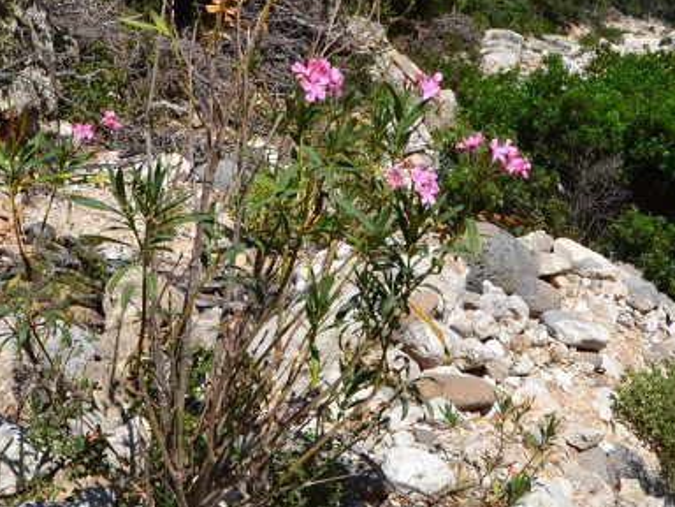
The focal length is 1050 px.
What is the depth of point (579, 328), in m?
5.24
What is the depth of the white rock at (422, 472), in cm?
372.3
